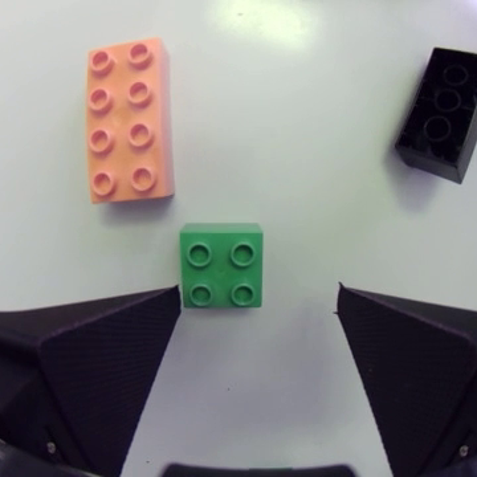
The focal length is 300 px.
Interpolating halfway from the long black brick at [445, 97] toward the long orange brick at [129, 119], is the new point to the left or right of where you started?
Left
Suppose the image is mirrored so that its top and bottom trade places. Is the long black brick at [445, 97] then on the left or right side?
Right
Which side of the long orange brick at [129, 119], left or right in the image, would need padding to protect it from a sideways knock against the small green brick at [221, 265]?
Right
